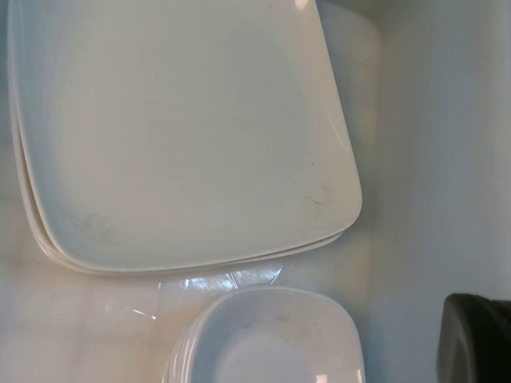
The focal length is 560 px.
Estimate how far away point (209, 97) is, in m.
0.428
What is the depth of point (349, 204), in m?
0.431
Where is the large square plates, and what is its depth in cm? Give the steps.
Position in the image: (181, 117)
Edges: (12, 121), (339, 100)
Apparent size = √((339 - 12)² + (121 - 100)²) = 328 px
Real size ≈ 24.3 cm
Distance = focal length · real size / apparent size = 560 · 24.3 / 328 = 41.5 cm
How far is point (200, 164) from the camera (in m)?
0.409
